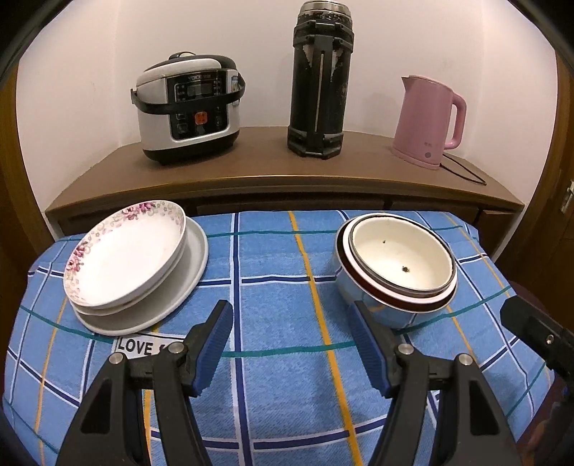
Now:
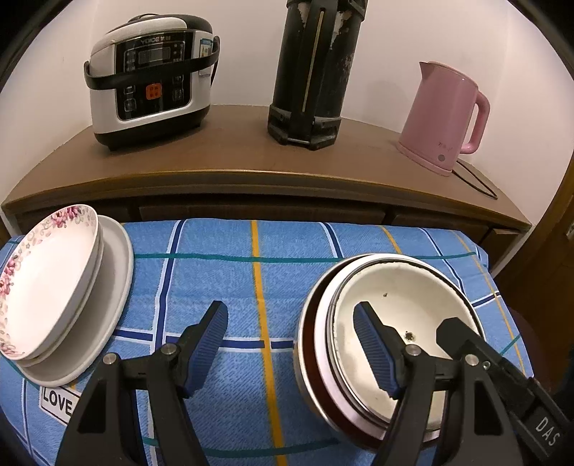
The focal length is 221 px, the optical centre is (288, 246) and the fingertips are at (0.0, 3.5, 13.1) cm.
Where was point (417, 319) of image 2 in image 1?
[410, 258]
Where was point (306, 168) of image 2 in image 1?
[323, 172]
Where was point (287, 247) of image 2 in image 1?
[317, 224]
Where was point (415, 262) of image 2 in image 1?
[401, 217]
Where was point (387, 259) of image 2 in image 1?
[379, 215]
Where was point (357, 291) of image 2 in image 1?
[362, 236]
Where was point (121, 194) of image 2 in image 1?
[182, 196]
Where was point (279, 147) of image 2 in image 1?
[301, 159]
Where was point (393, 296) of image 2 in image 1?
[390, 243]
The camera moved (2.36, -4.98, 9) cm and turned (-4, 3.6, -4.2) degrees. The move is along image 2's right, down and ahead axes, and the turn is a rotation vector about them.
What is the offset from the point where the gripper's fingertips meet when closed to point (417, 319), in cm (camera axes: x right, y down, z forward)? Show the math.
In image 1: (410, 258)
Lens distortion: too large to triangulate
Depth by eye ≈ 14.1 cm
Right of the camera ≈ 9.8 cm
Down from the camera ≈ 5.5 cm
Offset = (right, down, depth) - fingertips = (9.8, 5.5, 14.1) - (0.0, 3.5, 13.1) = (9.8, 2.0, 1.0) cm
Is that point where the fingertips would close? no
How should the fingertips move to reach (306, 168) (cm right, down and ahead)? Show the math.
In image 1: (323, 172)
Lens distortion: too large to triangulate
Depth by eye ≈ 23.9 cm
Right of the camera ≈ 2.0 cm
Down from the camera ≈ -8.9 cm
Offset = (right, down, depth) - fingertips = (2.0, -8.9, 23.9) - (0.0, 3.5, 13.1) = (2.0, -12.4, 10.8) cm
Is that point where the fingertips would close? no
